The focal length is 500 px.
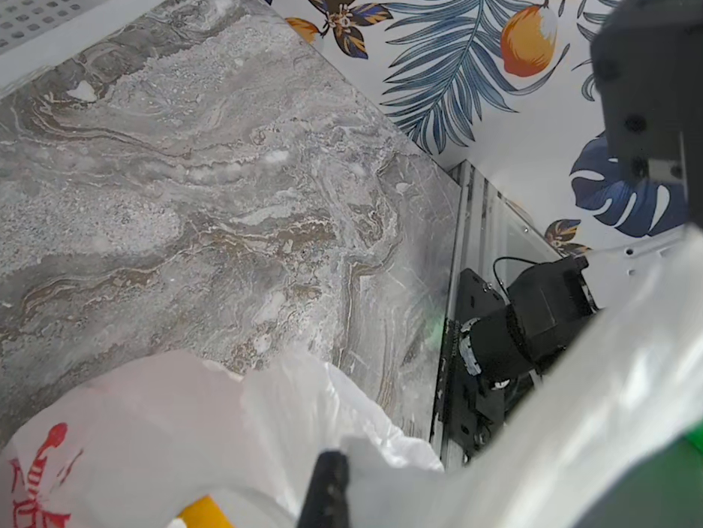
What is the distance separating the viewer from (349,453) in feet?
0.358

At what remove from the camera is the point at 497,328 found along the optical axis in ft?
1.688

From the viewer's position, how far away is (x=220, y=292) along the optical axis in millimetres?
394

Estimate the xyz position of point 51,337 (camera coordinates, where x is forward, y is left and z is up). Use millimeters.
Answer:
(308, 178, -39)

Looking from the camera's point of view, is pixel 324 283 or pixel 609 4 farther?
pixel 609 4

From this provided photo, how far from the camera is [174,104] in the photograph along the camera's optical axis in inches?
17.36

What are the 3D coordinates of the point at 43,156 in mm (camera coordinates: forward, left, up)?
(346, 215, 71)

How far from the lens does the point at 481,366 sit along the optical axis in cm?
52.8

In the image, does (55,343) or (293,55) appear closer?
(55,343)

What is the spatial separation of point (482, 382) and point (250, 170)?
0.306 metres

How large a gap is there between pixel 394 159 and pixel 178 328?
14.36 inches

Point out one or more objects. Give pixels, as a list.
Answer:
- handle [620, 394]

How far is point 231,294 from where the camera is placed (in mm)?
399

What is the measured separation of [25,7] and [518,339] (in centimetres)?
50.3

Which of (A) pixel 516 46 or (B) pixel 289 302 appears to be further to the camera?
(A) pixel 516 46

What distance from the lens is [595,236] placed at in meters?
0.784

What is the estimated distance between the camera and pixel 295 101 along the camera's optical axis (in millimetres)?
553

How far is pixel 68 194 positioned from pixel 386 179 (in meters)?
0.352
